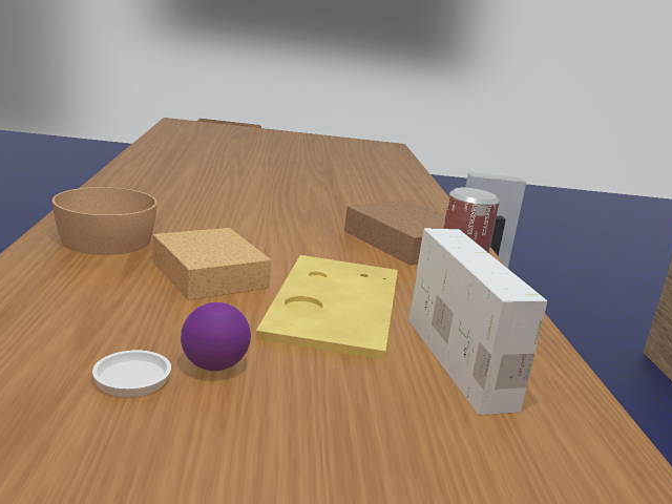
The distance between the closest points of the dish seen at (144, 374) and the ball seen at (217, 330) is 0.013 m.
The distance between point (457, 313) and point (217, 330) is 0.205 m.
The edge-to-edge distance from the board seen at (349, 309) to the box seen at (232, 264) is 0.015 m.
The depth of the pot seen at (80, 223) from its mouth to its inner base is 0.046 m.
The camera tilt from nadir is 70°.
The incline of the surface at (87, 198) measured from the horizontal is 84°.
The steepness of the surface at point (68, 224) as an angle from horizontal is 83°.
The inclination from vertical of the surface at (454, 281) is 0°.
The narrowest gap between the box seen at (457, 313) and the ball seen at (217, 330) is 0.176 m.
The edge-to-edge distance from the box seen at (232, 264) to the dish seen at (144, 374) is 0.123 m.
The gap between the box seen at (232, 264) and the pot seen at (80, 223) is 0.032 m.
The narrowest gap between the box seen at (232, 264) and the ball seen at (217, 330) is 0.103 m.
